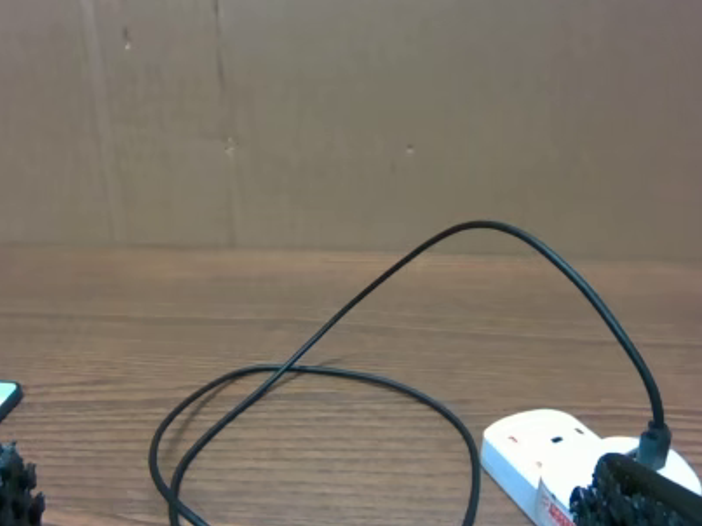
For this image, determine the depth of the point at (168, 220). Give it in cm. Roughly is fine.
64

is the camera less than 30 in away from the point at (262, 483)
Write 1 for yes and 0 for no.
1

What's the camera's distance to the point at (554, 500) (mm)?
288

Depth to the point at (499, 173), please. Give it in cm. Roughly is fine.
60

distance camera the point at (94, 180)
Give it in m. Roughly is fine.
0.63

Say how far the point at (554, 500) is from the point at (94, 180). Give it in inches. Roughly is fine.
22

